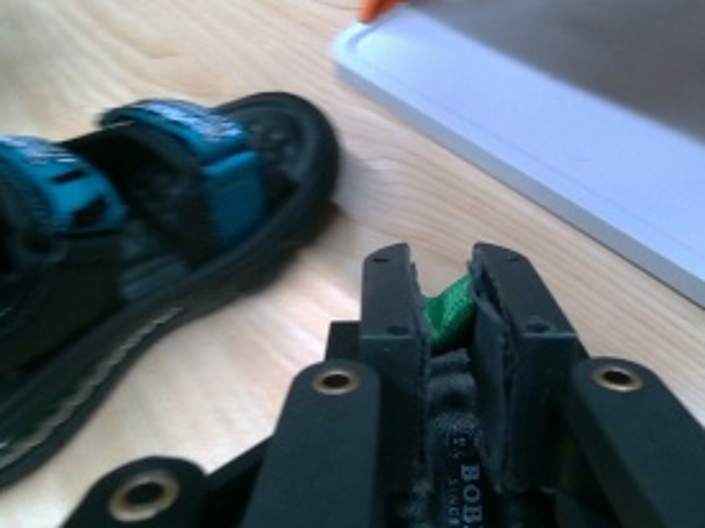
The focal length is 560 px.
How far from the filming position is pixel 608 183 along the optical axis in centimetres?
21.6

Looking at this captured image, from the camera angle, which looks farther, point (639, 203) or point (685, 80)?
point (685, 80)

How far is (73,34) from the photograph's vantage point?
35.0 cm

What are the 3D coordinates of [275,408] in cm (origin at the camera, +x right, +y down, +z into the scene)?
(-2.6, 5.0, 19.7)

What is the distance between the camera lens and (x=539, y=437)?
8.0 centimetres

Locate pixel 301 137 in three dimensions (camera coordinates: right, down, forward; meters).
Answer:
(-0.020, -0.050, 0.218)

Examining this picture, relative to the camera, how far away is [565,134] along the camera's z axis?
0.23m

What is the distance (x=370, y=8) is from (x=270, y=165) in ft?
0.43

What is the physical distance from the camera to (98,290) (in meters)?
0.18

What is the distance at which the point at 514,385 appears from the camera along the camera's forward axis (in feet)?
0.26

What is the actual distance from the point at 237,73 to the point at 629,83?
0.656ft

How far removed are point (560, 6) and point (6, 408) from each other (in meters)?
0.30

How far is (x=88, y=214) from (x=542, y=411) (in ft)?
0.46

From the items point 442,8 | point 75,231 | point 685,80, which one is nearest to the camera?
point 75,231

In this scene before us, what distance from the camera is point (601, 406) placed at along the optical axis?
0.205 ft

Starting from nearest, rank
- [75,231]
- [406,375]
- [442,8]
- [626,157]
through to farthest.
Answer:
1. [406,375]
2. [75,231]
3. [626,157]
4. [442,8]

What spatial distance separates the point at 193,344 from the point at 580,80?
0.21 m

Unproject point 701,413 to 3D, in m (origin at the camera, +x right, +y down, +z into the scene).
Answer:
(0.113, 0.049, 0.172)

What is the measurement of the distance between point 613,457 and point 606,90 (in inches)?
9.13

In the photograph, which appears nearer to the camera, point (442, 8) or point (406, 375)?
point (406, 375)

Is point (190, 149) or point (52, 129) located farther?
point (52, 129)

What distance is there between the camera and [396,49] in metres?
0.28

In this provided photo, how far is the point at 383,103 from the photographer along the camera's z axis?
27.1cm
